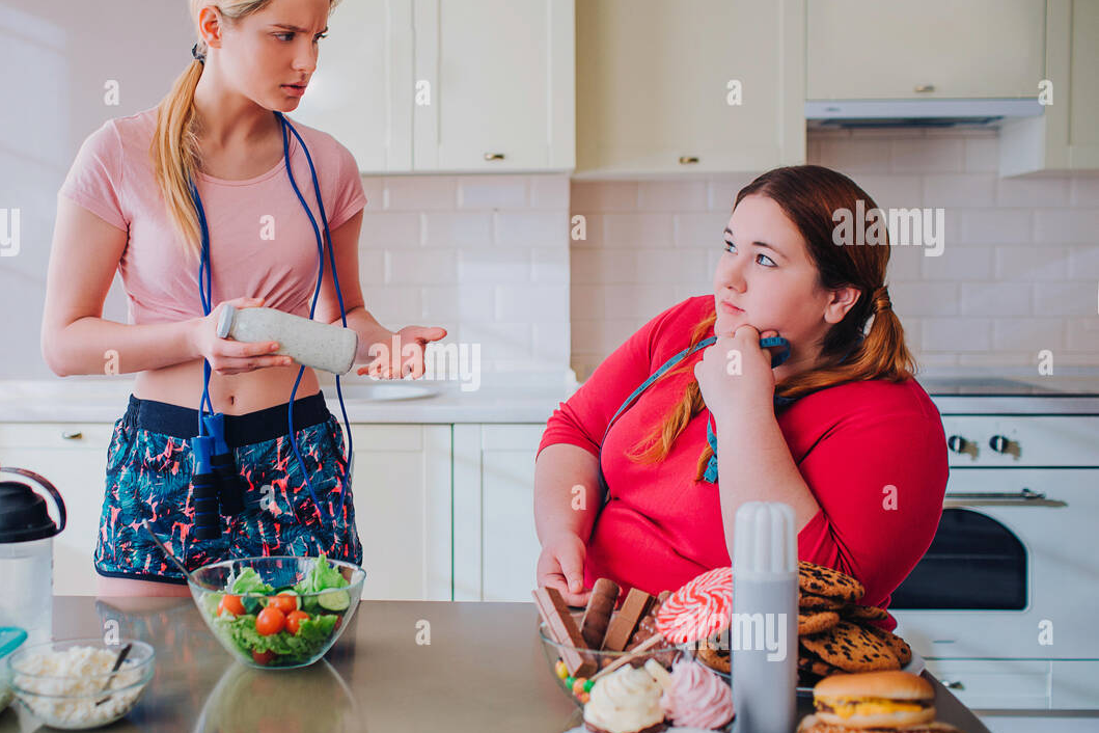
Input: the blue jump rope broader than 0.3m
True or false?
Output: false
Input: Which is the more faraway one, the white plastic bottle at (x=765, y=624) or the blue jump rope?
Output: blue jump rope
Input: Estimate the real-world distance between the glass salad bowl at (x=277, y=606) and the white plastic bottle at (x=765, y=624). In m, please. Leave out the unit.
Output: 0.46
